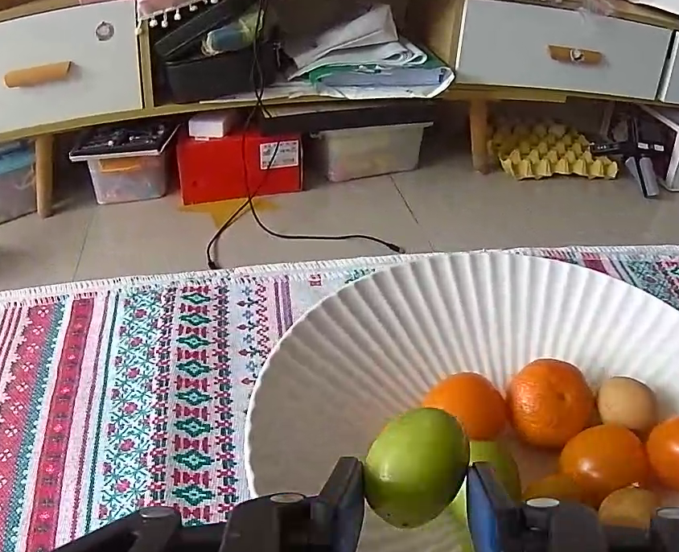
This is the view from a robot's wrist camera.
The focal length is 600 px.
- Please tell me the depth of the spot at pixel column 484, row 117 as seen from the camera.
Options: 196.9 centimetres | 111.3 centimetres
- 111.3 centimetres
- Please tell me the depth of the spot at pixel column 365, row 199 as seen from the camera.
Options: 161.1 centimetres | 237.5 centimetres | 74.2 centimetres | 109.3 centimetres
- 109.3 centimetres
- Please tell me the depth of the spot at pixel column 265, row 392 as seen from the camera.
Options: 21.1 centimetres | 31.3 centimetres
- 21.1 centimetres
- Please tell me the depth of the spot at pixel column 29, row 382 as seen from the camera.
Options: 39.5 centimetres | 27.1 centimetres
- 27.1 centimetres
- Please tell me the depth of the spot at pixel column 408, row 100 as seen from the camera.
Options: 50.8 centimetres | 103.7 centimetres
- 103.7 centimetres
- Please tell me the depth of the spot at pixel column 337, row 37 as seen from the camera.
Options: 100.0 centimetres | 200.7 centimetres | 403.0 centimetres
- 100.0 centimetres
